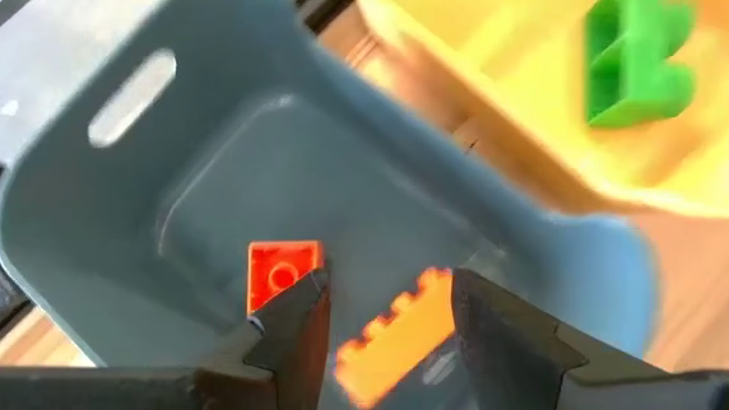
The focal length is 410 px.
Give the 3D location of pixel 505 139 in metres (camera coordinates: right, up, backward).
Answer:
(0.069, 0.032, -0.203)

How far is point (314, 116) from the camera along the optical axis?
0.729 feet

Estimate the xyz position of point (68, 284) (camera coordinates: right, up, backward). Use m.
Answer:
(-0.112, -0.030, -0.153)

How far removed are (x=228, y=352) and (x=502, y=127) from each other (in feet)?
0.545

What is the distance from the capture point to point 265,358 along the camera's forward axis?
0.060m

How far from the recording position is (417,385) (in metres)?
0.195

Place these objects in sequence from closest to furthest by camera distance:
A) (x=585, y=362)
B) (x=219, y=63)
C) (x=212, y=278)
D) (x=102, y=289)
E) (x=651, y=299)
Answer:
1. (x=585, y=362)
2. (x=651, y=299)
3. (x=102, y=289)
4. (x=219, y=63)
5. (x=212, y=278)

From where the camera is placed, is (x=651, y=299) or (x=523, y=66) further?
(x=523, y=66)

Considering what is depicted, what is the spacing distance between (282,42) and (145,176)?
0.092m

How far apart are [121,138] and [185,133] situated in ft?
0.108

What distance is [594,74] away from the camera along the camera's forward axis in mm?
210

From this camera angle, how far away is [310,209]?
0.215m

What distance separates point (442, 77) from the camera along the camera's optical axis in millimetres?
197

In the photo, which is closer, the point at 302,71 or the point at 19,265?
the point at 19,265

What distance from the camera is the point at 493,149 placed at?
0.218 metres

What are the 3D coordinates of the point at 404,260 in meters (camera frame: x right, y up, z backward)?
(0.020, -0.028, -0.207)

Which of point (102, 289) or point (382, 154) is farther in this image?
point (382, 154)

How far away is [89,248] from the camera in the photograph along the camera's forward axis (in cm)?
17.6

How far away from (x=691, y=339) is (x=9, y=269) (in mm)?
285

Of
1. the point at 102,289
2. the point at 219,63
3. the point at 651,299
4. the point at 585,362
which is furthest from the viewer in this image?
the point at 219,63

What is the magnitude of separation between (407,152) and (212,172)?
4.11 inches

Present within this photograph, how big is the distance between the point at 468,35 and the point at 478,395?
0.645 ft

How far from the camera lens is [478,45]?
227 mm
